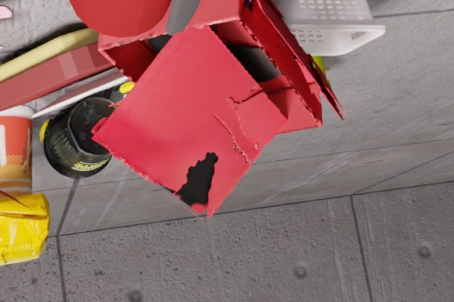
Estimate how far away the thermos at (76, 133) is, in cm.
113.2
